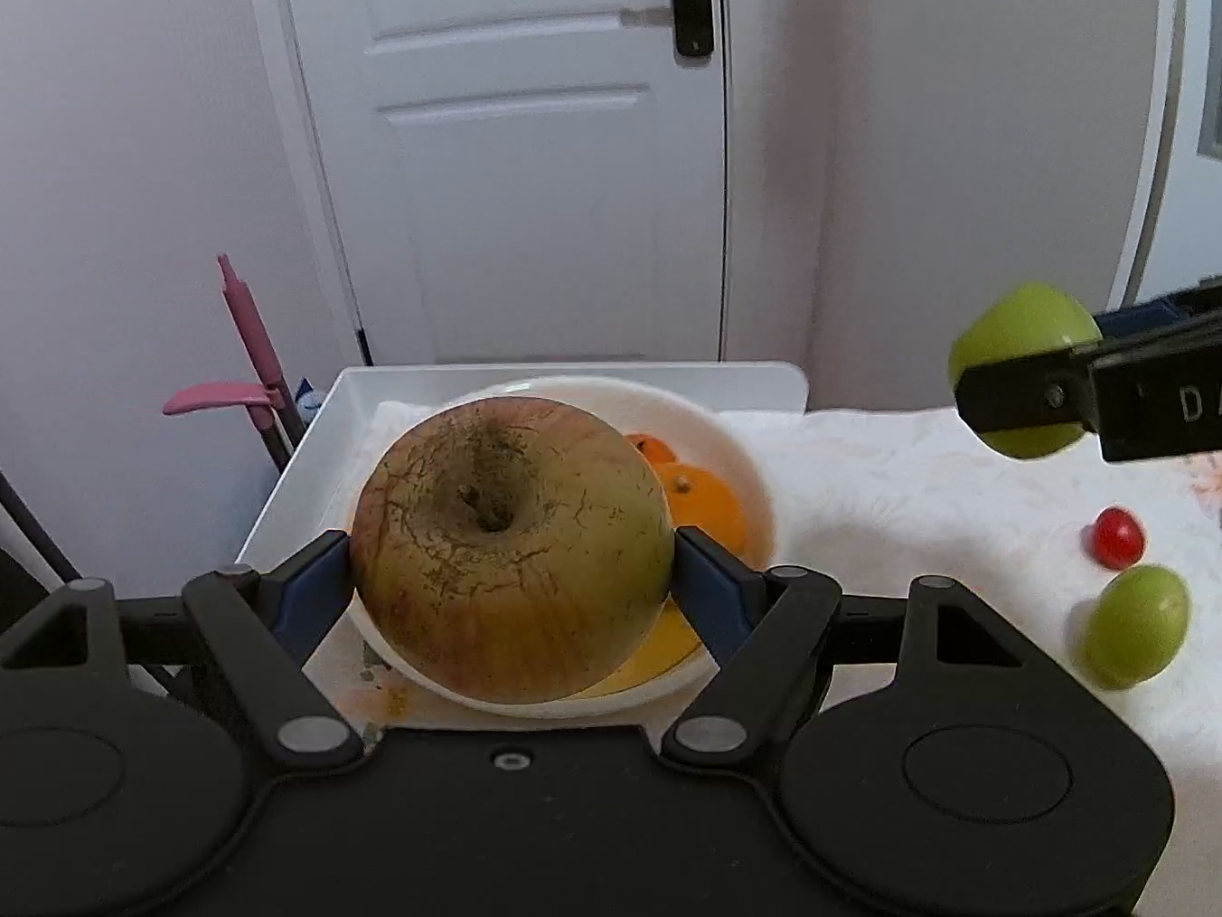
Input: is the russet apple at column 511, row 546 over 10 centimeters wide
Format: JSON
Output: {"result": false}
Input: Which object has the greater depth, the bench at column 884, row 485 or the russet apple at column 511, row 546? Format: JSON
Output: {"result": "bench"}
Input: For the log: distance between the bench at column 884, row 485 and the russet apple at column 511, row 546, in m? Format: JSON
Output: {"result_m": 0.277}
